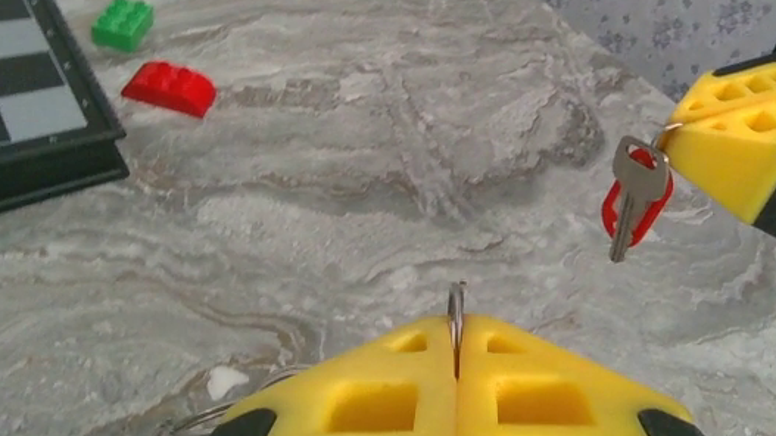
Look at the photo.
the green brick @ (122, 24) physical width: 4cm
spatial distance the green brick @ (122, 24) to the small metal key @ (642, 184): 44cm
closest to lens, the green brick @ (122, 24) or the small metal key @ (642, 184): the small metal key
